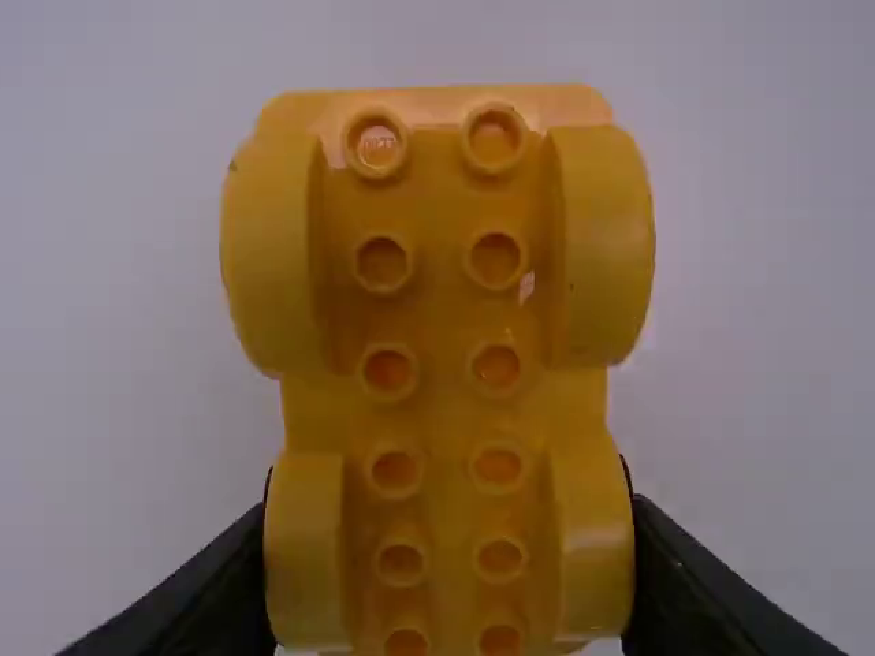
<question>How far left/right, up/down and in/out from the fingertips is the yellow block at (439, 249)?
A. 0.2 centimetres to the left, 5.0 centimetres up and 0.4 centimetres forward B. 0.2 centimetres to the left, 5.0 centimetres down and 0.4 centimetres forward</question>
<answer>A</answer>
